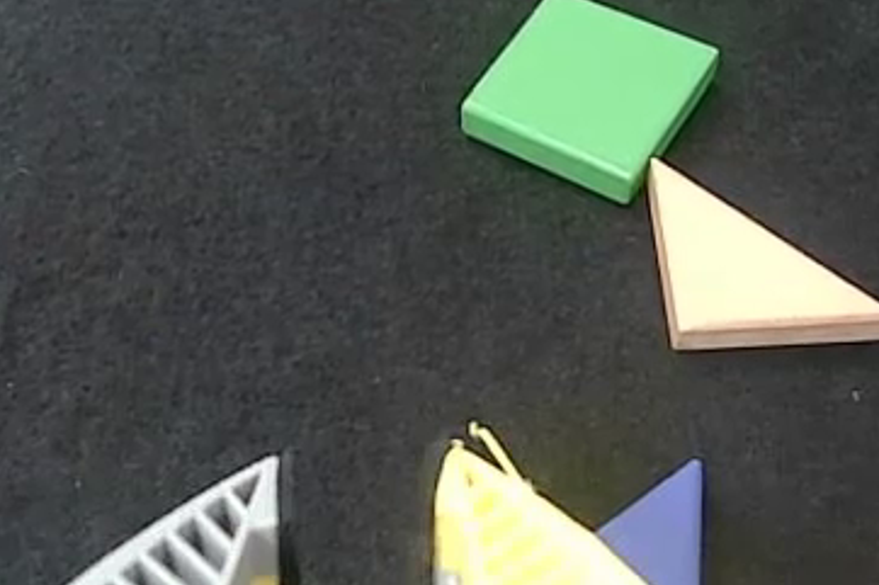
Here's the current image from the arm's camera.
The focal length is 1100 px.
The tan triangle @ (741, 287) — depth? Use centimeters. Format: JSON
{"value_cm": 18.0}

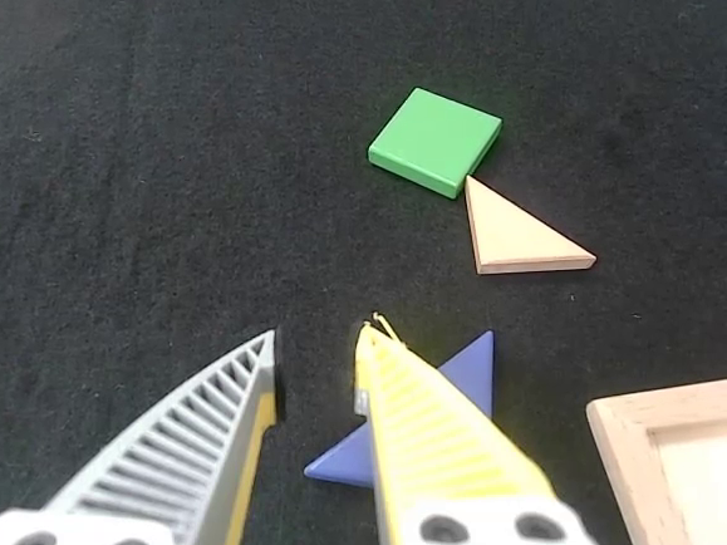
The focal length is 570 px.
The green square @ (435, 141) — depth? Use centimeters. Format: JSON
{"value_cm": 20.3}

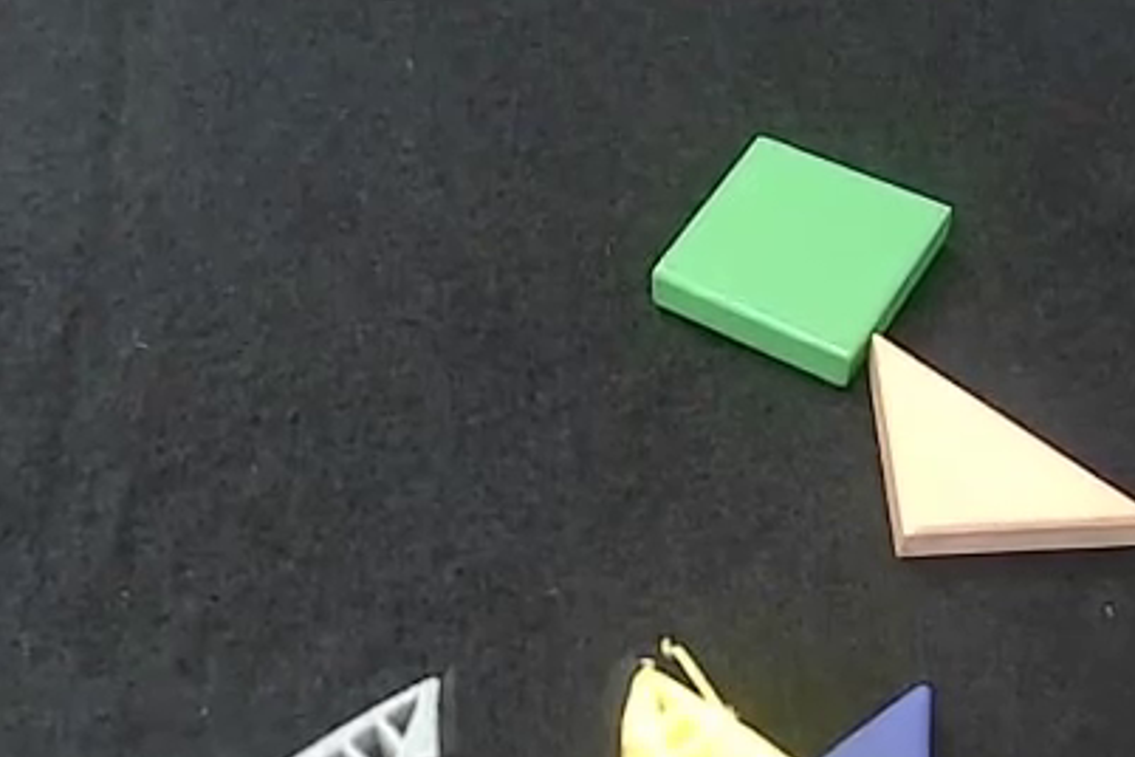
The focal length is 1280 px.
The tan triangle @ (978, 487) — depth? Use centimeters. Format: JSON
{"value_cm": 17.9}

